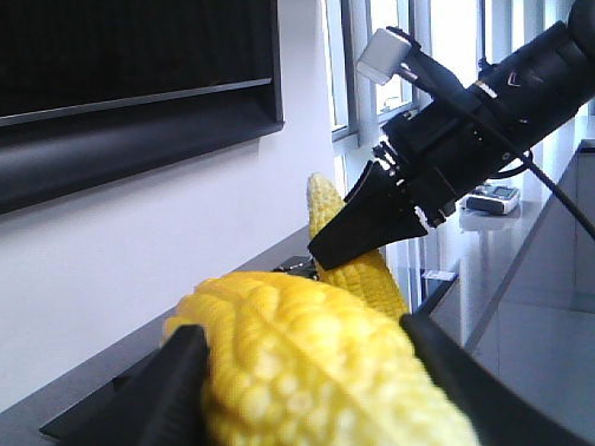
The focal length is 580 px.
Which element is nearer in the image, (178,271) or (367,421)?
(367,421)

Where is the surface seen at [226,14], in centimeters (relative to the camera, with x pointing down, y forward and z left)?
(-39.4, 109.5, 13.5)

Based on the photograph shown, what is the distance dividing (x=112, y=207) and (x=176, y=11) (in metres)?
0.356

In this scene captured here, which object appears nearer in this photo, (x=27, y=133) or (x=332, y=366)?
(x=332, y=366)

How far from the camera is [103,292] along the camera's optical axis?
101.5 centimetres

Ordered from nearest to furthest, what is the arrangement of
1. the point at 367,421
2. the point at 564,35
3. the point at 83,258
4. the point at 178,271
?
the point at 367,421, the point at 564,35, the point at 83,258, the point at 178,271

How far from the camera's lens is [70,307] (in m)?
0.963

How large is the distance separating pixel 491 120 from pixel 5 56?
65.7 centimetres

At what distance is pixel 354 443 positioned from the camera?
6.5cm

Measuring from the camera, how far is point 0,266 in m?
0.856

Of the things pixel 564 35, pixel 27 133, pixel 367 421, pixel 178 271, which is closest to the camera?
pixel 367 421

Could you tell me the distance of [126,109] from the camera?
950 mm

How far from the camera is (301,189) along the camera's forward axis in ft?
4.808

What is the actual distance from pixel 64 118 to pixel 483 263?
802 mm

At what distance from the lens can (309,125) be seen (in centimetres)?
146.4

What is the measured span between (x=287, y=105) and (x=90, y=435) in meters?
1.347

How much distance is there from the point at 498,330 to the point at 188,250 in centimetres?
61.0

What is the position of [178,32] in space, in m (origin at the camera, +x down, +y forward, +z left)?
(-0.328, 0.998, 0.205)

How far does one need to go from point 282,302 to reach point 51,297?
922 millimetres

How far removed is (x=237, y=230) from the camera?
51.13 inches

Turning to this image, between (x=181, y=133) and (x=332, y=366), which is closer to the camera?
(x=332, y=366)

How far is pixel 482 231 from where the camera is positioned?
131.0 centimetres

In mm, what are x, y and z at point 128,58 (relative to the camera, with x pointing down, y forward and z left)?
(-262, 923, 269)
